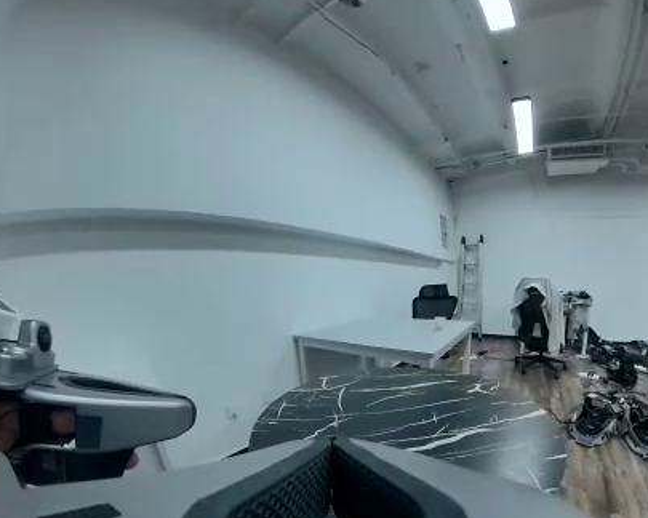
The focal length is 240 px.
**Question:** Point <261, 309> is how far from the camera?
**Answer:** 1.46 m

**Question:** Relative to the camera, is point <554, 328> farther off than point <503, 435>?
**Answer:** yes

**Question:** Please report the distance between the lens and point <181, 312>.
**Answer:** 1.12 m

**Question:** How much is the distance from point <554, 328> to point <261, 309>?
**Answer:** 2.64 m

